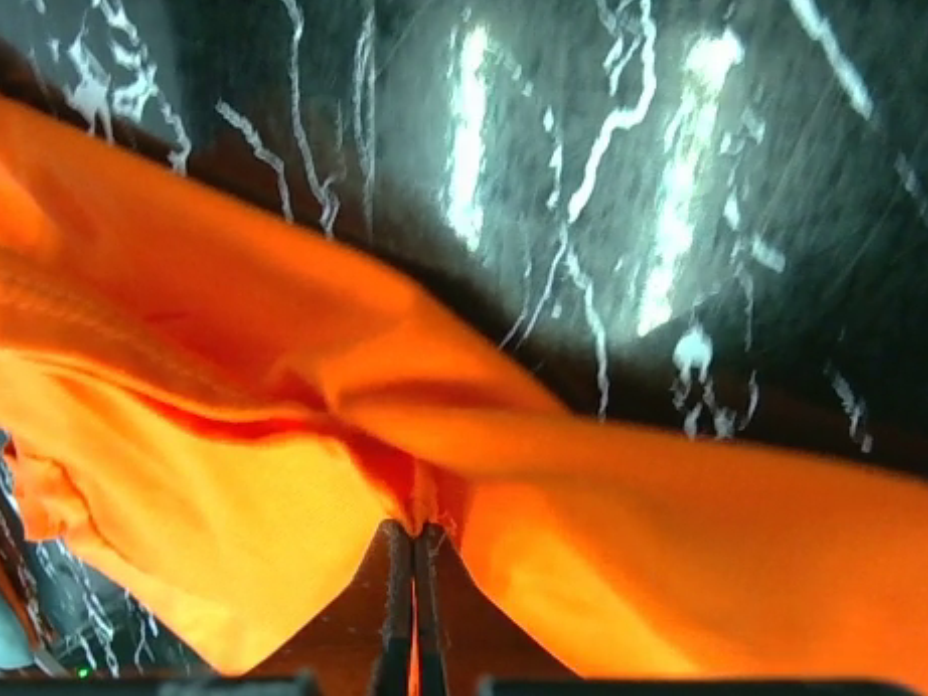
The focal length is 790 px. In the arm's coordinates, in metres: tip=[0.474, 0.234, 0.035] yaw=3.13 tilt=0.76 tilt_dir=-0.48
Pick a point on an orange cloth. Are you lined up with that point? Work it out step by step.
Orange cloth: pixel (224, 391)
Going straight down, the gripper lands at: (459, 503)
Offset right in the image ≈ -0.055 m
Offset up in the image ≈ 0.011 m
Image right, in the arm's axes = (cos(yaw), sin(yaw)) = (cos(3.13), sin(3.13)) = (-1.000, 0.012)
Image up, in the arm's axes = (-sin(yaw), cos(yaw)) = (-0.012, -1.000)
Move = offset right · image right + offset up · image up = -0.055 · (-1.000, 0.012) + 0.011 · (-0.012, -1.000) = (0.055, -0.012) m
Target = tip + move = (0.474, 0.234) + (0.055, -0.012) = (0.529, 0.222) m
Length of the move = √(0.055² + (-0.012)²) = 0.056 m
Lined up (within 0.02 m)? 0.056 ≥ 0.02, so no
